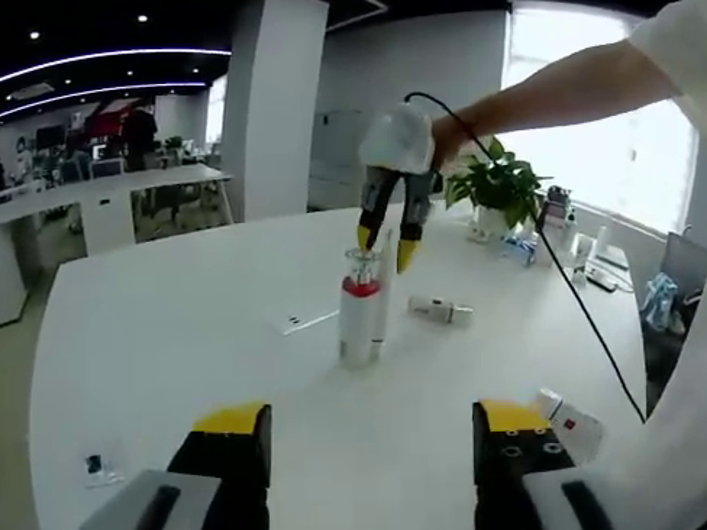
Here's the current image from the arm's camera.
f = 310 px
hey which is further back, the point at (464, 191) or the point at (209, 78)
Return JSON. Answer: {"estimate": "point at (209, 78)"}
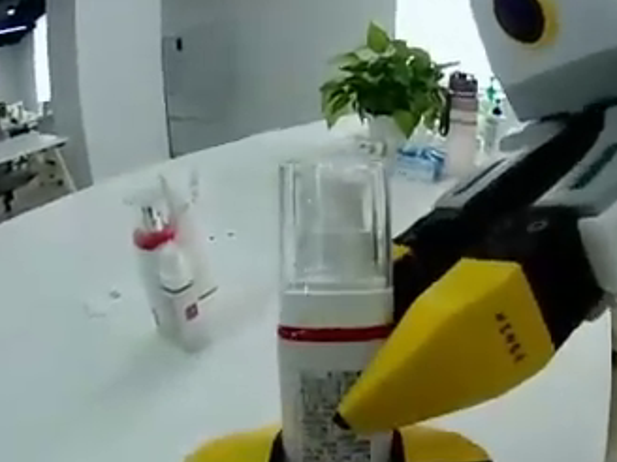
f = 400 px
hey which is further back, the point at (422, 400) or the point at (123, 209)
Return JSON. Answer: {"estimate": "point at (123, 209)"}
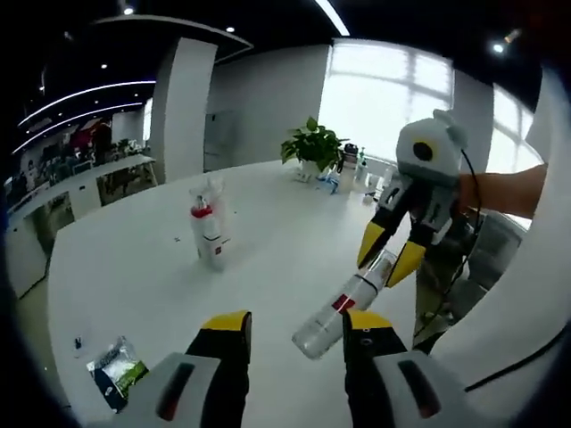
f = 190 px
hey which is further back, the point at (401, 118) or the point at (250, 229)
Return JSON. Answer: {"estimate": "point at (401, 118)"}
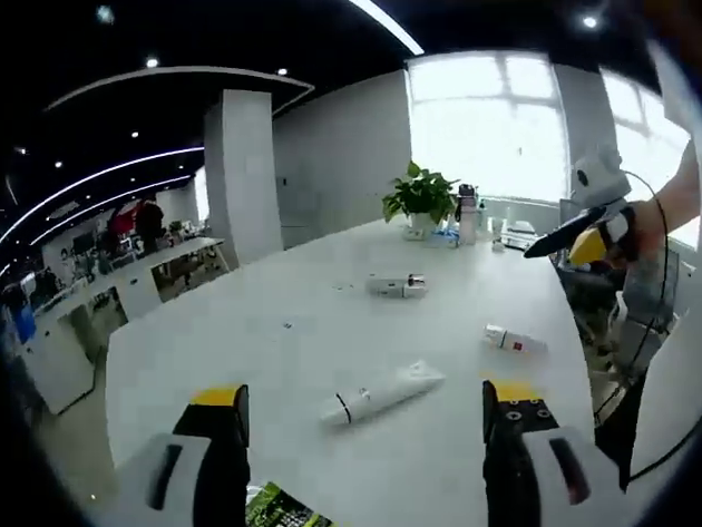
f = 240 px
hey which is further back, the point at (328, 116) or the point at (418, 208)
Return JSON. Answer: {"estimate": "point at (328, 116)"}
